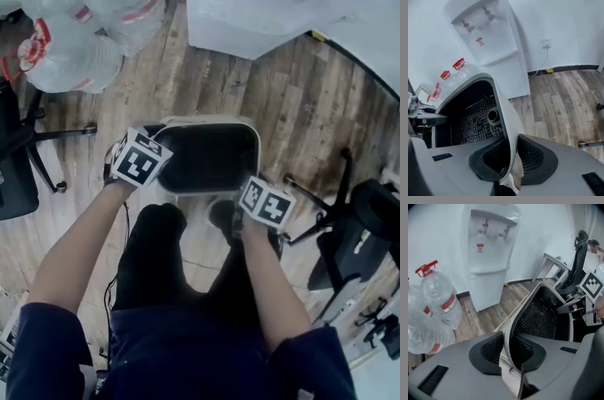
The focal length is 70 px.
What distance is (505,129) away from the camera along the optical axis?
0.266 feet

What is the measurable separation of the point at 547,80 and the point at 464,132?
84.8cm

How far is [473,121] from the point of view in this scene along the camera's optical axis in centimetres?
16.9

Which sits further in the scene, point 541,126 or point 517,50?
point 541,126

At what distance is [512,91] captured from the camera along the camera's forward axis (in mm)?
627

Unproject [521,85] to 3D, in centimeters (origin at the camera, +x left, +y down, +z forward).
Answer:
(-12.8, -10.4, 55.2)

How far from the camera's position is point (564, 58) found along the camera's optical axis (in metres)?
0.518

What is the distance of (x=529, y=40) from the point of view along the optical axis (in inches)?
18.34

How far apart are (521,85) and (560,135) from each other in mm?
517

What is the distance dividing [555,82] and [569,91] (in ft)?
0.595

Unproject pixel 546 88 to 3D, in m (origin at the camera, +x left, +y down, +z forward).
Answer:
(-0.425, -0.108, 0.637)

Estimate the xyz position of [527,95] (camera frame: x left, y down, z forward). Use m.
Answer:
(-0.221, -0.027, 0.682)

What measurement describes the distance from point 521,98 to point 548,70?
0.472m

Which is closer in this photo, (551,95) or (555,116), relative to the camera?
(555,116)

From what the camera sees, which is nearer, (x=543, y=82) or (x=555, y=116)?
(x=555, y=116)

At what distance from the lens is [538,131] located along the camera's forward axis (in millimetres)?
469

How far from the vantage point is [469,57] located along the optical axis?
24.06 inches

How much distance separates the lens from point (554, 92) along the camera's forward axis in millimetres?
581

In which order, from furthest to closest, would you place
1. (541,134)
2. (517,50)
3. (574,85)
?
(574,85) > (541,134) > (517,50)

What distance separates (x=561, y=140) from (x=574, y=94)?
46.5 cm

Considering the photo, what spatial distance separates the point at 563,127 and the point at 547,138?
162 millimetres

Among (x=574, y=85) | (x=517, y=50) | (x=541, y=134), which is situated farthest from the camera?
(x=574, y=85)

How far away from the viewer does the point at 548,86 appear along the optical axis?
0.635 metres
